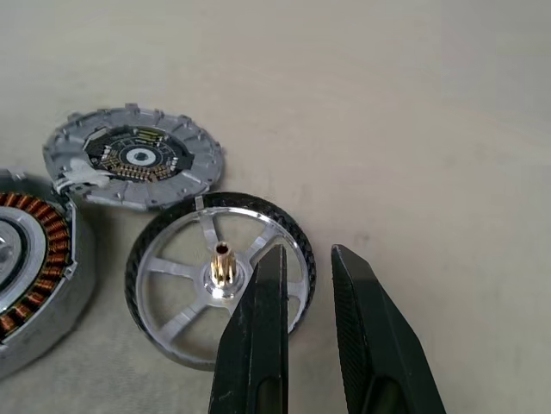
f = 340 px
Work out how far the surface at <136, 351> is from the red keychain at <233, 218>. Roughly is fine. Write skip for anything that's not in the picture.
skip
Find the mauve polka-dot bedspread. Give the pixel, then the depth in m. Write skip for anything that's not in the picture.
skip
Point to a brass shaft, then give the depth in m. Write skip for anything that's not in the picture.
<222, 260>, 0.13m
